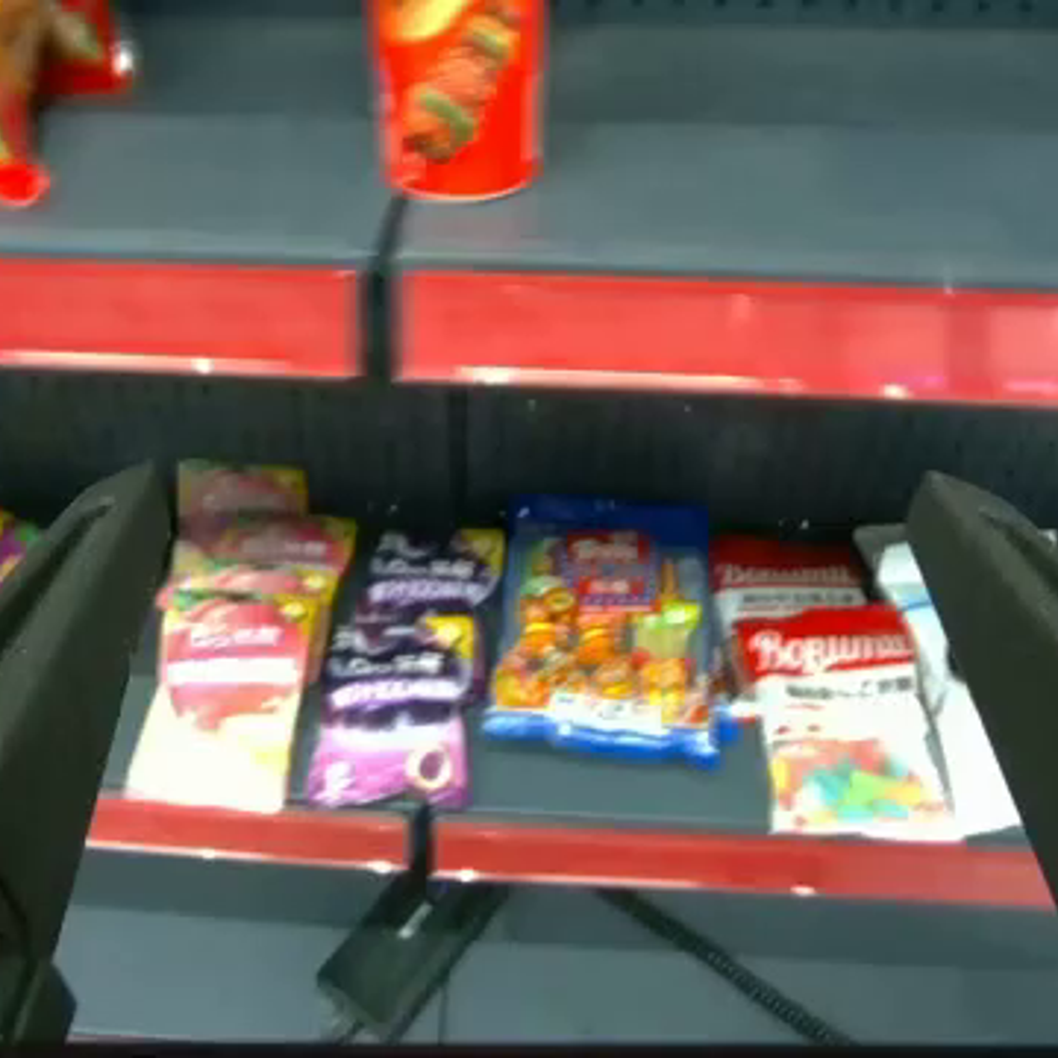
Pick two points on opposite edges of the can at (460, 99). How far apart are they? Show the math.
True span: about 6.5 cm
Opposite edges: (377, 99), (539, 99)
Apparent span = 539 - 377 = 162 px
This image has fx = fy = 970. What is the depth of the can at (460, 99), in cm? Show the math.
Distance from the camera = focal length * true span / apparent span = 970 * 6.5 / 162 = 38.9 cm
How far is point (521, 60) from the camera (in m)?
0.37
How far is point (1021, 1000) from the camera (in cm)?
96.0
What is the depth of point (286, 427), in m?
0.81
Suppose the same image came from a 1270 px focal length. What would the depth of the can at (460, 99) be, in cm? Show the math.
Distance from the camera = focal length * true span / apparent span = 1270 * 6.5 / 162 = 51.0 cm
